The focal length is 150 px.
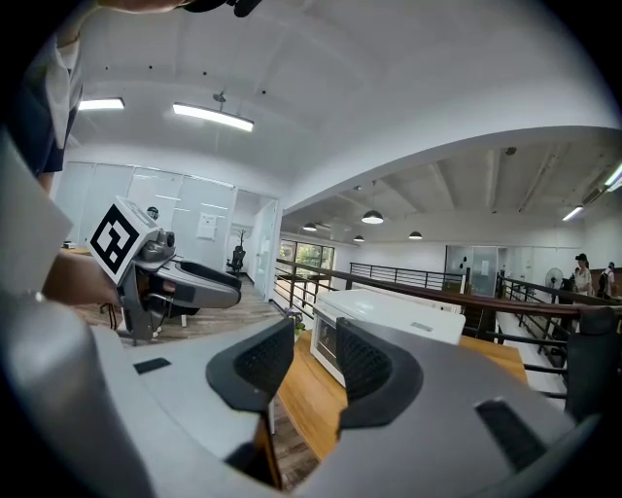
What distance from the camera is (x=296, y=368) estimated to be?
424 mm

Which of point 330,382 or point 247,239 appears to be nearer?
point 330,382

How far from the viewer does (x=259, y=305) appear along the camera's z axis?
8.972ft

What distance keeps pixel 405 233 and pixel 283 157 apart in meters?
4.97

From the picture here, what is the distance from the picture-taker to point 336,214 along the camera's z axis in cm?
577.6

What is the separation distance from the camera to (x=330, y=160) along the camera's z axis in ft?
6.61

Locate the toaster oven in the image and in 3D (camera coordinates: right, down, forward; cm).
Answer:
[367,307], at (14.8, 17.3, 39.1)

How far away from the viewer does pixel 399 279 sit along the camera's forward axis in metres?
5.53

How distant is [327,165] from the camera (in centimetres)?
207.9

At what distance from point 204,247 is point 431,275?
22.861 feet

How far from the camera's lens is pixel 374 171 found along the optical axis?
4.670ft

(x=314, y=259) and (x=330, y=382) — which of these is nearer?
(x=330, y=382)

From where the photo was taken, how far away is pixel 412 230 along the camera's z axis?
16.353 ft

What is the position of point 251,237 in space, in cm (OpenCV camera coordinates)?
(-216.8, -32.8, 465.4)

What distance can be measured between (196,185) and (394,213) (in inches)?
234.47

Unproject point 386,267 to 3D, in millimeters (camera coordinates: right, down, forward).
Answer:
(3058, 888, 6013)

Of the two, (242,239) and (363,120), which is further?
(242,239)

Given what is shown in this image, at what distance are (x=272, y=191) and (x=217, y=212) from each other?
48.46 inches
